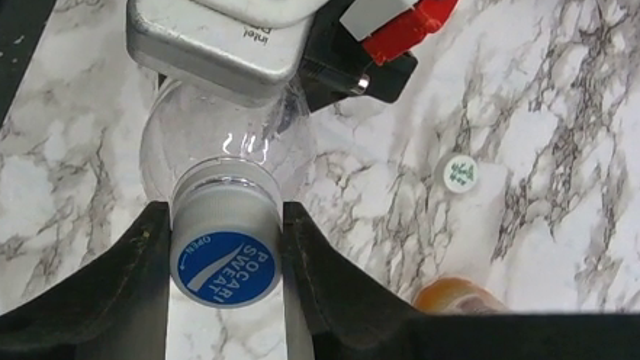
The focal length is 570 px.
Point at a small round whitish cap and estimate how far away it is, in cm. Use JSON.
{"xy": [459, 173], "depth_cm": 42.6}
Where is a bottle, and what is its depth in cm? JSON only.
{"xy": [224, 160], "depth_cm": 15.0}
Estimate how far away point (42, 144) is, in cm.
37.6
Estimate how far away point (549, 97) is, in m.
0.446
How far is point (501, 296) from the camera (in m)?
0.458
